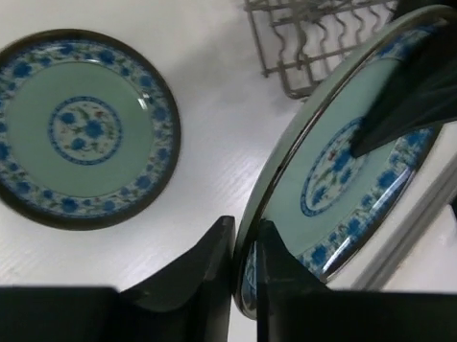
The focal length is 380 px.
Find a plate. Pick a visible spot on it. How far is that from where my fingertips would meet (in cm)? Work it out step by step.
Where the fingertips would meet: at (242, 227), depth ≈ 14.9 cm
Plate: at (73, 131), depth ≈ 28.5 cm
Ahead = object depth - fingertip depth = 28.5 - 14.9 = 13.6 cm
Right of the fingertips ≈ -13.5 cm
Down from the fingertips ≈ -5.8 cm
Distance = sqrt(ahead^2 + right^2 + down^2) = sqrt(13.6^2 + (-13.5)^2 + (-5.8)^2) = 20.0 cm
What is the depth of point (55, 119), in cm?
27.8
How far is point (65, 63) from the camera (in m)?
0.276
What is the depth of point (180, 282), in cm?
8.3
